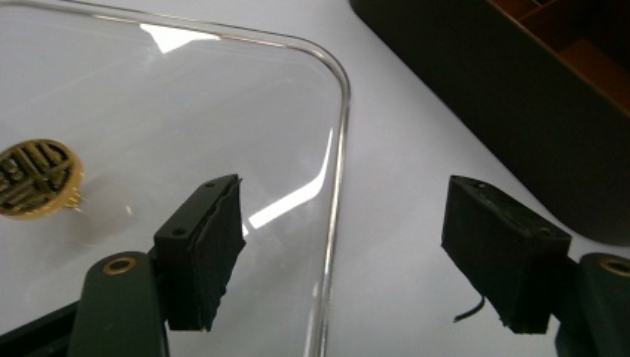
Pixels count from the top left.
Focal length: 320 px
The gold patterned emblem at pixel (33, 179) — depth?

5 inches

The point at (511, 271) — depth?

3 inches

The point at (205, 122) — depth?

7 inches

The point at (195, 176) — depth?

7 inches

